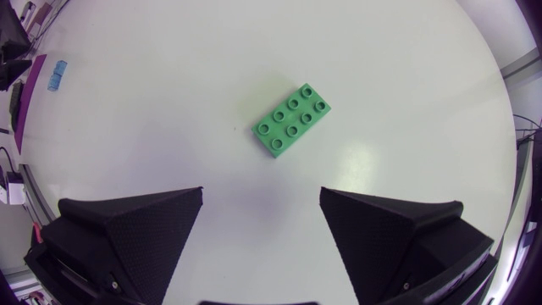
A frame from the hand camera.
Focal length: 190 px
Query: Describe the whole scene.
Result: A green toy brick with eight round studs lies on a smooth white tabletop, in front of two black gripper fingers. A small blue object sits near the left edge of the table, and there are cables and other dark items around the edges of the view.
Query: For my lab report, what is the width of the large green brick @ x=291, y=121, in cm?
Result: 3.1 cm
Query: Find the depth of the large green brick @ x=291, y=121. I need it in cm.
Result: 15.4 cm
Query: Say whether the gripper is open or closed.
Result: Open
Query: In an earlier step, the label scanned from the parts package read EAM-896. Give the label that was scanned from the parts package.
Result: EAM-896
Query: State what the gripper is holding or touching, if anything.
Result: The gripper isn't holding or touching anything.
